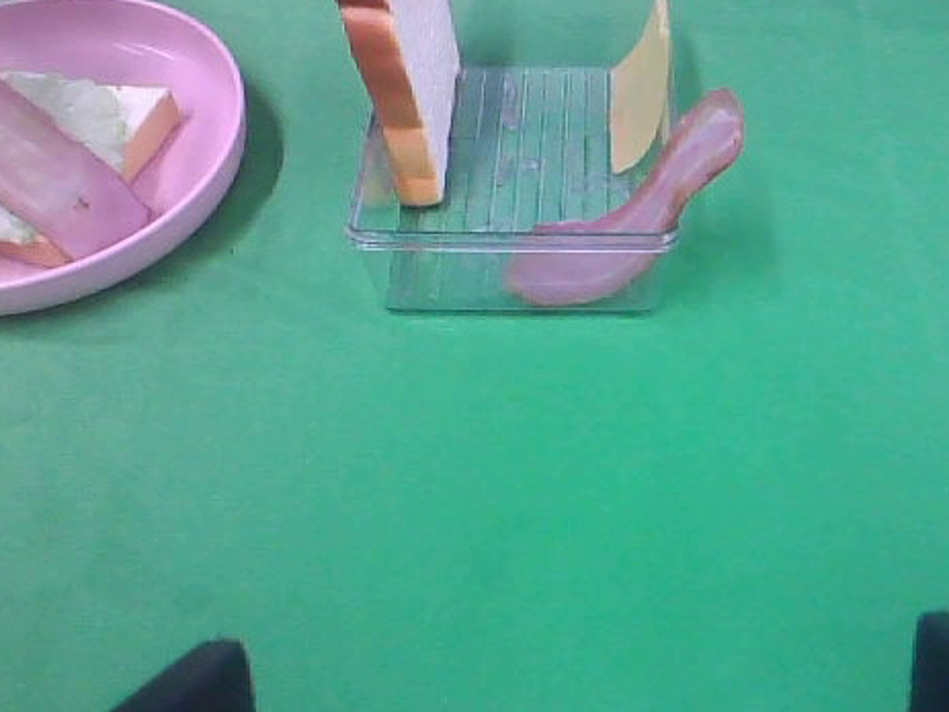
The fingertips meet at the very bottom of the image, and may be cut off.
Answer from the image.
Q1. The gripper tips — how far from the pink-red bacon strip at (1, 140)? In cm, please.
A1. 39.4 cm away.

